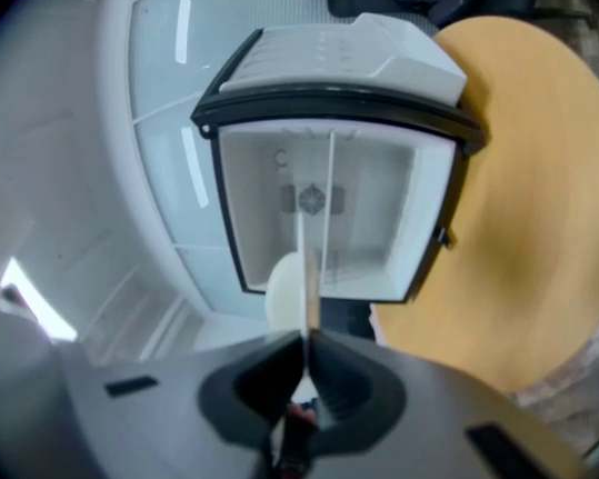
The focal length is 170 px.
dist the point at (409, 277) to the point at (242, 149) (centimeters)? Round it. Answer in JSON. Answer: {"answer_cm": 47}
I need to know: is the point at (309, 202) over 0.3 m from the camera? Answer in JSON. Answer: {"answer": true}
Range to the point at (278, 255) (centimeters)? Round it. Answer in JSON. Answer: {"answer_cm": 55}
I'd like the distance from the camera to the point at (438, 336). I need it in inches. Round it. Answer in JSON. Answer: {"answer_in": 10}
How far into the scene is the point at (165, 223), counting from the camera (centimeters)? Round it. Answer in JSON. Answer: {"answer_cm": 126}
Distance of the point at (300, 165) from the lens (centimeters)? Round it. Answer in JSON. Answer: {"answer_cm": 45}
